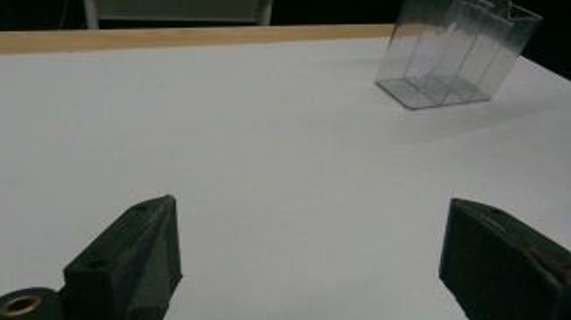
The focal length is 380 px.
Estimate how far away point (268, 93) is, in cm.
33.8
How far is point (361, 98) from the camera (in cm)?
36.2
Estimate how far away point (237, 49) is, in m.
0.40
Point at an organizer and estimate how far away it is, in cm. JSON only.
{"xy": [456, 51], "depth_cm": 32.9}
